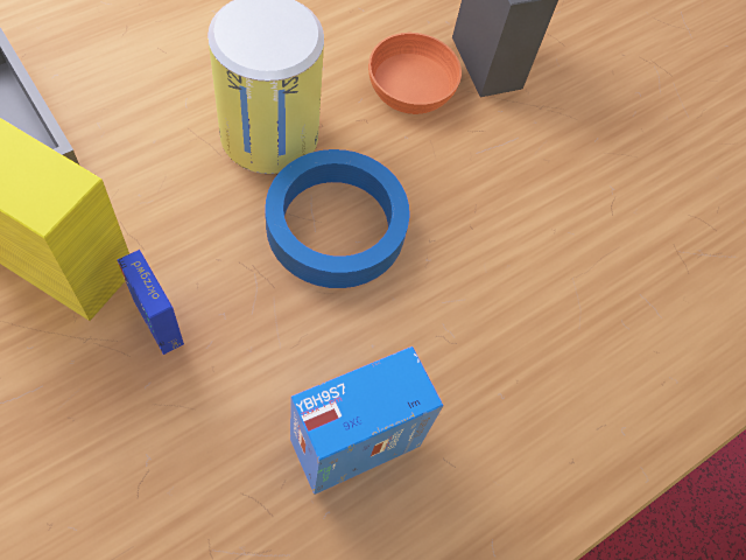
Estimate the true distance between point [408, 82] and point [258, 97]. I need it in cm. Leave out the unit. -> 17.2
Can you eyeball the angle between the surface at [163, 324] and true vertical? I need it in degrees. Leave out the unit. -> 0
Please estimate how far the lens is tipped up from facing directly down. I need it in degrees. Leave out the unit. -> 28
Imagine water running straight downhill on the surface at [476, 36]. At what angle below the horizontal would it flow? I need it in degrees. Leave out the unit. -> 90
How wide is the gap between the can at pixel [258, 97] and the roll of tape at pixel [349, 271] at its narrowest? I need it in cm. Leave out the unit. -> 0.5
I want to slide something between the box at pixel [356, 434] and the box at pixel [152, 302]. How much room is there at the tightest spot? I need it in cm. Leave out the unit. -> 9.5
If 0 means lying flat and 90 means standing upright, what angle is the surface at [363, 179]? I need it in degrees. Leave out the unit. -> 90
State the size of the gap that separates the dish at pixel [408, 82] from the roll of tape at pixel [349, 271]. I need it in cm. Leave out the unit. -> 6.2
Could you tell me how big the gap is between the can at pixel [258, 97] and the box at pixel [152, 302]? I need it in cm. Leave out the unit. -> 11.4
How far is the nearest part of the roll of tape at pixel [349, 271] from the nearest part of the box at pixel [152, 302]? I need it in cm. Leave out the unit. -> 8.4
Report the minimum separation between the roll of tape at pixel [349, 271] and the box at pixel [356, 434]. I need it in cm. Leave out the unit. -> 8.2
